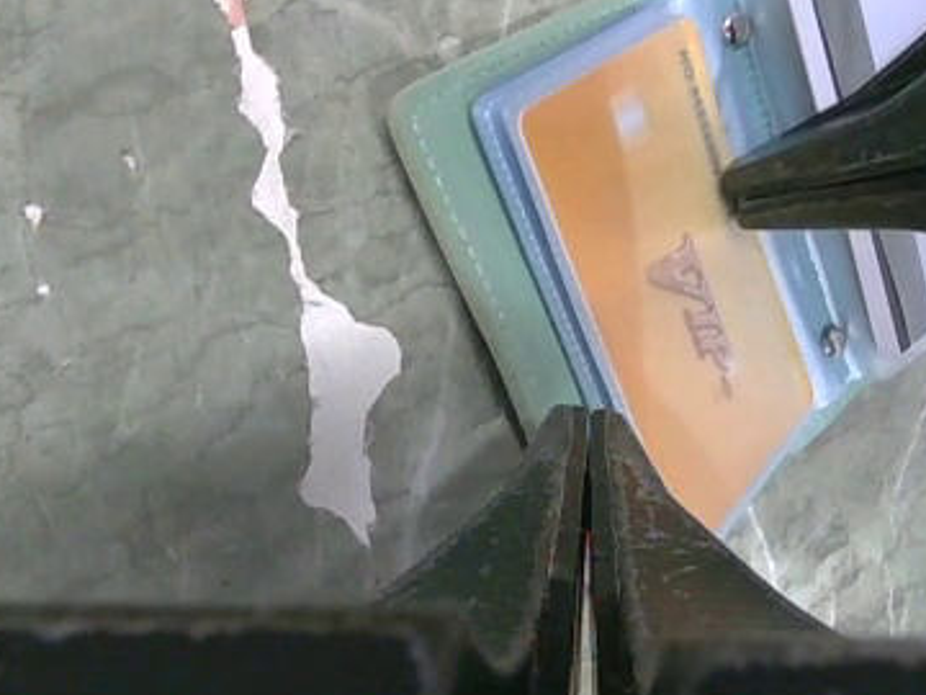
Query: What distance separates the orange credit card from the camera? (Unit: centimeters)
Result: 17.6 cm.
